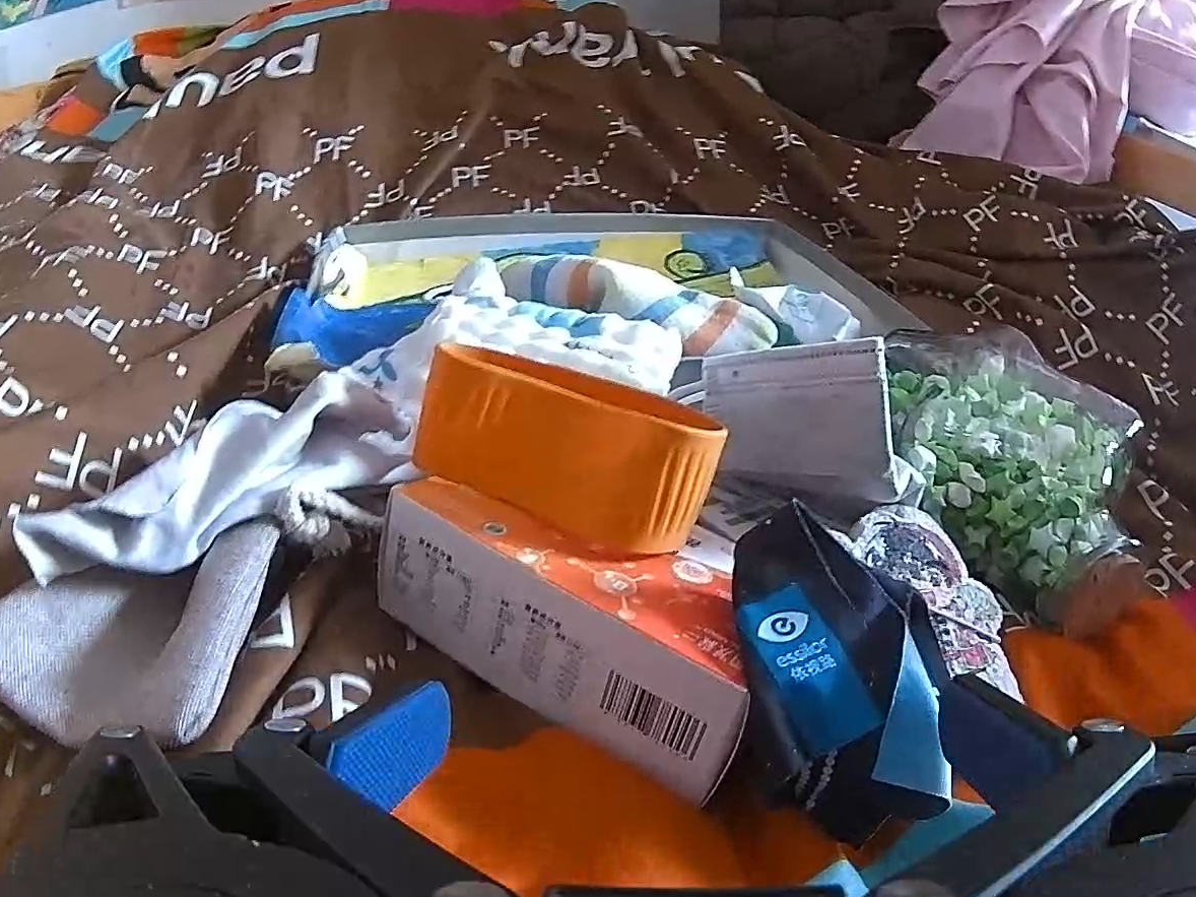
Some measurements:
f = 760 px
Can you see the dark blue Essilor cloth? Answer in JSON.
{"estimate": true}
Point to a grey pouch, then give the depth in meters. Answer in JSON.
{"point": [128, 613], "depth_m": 0.168}
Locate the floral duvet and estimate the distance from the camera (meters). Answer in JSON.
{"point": null, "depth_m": null}
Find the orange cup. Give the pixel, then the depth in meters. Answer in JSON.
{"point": [565, 460], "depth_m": 0.221}
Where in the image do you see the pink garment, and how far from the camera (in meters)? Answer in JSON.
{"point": [1092, 34], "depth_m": 0.551}
